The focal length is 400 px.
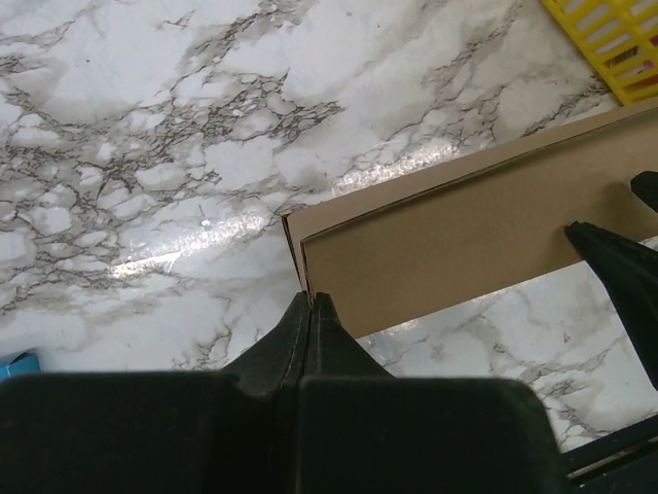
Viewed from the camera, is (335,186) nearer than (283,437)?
No

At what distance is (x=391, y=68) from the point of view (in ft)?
1.16

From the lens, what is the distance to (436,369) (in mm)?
371

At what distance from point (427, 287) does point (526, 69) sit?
0.986 ft

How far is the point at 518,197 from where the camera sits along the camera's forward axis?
185mm

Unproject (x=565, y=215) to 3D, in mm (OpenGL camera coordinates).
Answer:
(110, 17, -187)

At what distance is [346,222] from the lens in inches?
6.72

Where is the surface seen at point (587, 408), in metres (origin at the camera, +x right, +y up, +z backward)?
(0.252, -0.153, -0.391)

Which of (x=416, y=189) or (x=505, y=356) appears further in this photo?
(x=505, y=356)

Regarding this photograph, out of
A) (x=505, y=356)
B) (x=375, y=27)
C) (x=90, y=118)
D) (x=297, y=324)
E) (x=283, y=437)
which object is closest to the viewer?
(x=283, y=437)

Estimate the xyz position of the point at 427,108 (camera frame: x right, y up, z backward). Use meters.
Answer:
(0.086, 0.128, -0.360)

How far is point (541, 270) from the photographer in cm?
18.6

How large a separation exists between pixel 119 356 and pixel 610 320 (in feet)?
1.49

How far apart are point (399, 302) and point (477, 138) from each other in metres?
0.25

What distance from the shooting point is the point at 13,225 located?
0.32m

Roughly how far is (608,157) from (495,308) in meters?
0.21

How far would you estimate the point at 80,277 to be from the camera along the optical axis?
331 millimetres

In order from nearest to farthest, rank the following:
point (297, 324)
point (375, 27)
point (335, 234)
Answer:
1. point (297, 324)
2. point (335, 234)
3. point (375, 27)

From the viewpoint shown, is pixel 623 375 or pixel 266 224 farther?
pixel 623 375

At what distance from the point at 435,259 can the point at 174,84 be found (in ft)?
0.90

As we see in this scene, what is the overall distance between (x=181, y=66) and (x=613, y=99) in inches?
15.65

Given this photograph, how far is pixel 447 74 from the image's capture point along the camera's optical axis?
14.21 inches

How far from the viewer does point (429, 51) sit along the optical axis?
358 millimetres
